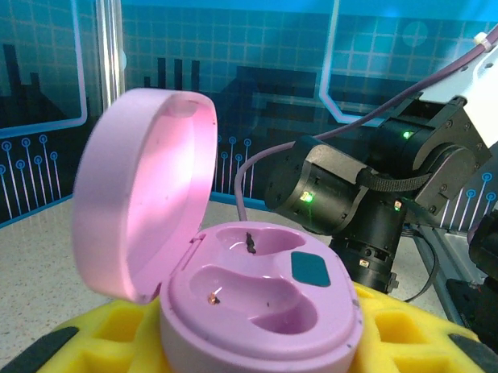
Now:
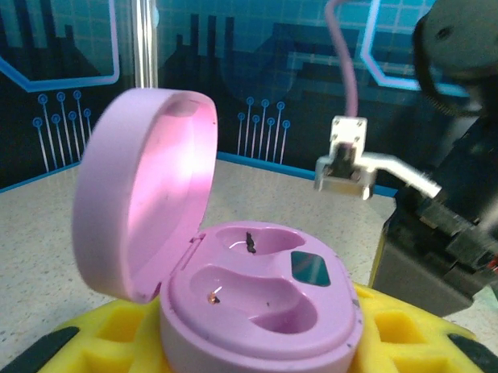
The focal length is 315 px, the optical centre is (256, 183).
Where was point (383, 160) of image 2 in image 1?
moved
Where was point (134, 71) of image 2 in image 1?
[103, 111]
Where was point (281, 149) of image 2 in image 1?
[250, 183]
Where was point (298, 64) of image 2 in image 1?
[262, 103]
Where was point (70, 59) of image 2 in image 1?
[36, 105]
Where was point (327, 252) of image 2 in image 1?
on the gripper
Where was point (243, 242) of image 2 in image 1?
moved
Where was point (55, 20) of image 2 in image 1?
[20, 69]
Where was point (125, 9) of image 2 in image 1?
[92, 53]
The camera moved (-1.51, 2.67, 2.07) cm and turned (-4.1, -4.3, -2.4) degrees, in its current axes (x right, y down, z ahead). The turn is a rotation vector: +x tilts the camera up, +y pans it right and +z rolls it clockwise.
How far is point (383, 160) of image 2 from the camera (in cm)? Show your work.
In image 1: it moved, so can't triangulate
Estimated depth ≈ 19.6 cm
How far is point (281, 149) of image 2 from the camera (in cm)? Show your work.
In image 1: (250, 183)
Lens distortion: small
Without the rotation = (250, 183) rotated by (4.1, 4.3, 2.4) degrees = (274, 161)
Shift in y = 161 − 149 = 12 px
Pixels from centre = 161 − 183 = -22 px
Depth = (focal length × move down − pixels from centre × move ahead) / shift = (315 × 2.67 − (-22) × 2.07) / 12 = (841.05 − (-45.54)) / 12 = 886.59 / 12 = 73.9 cm
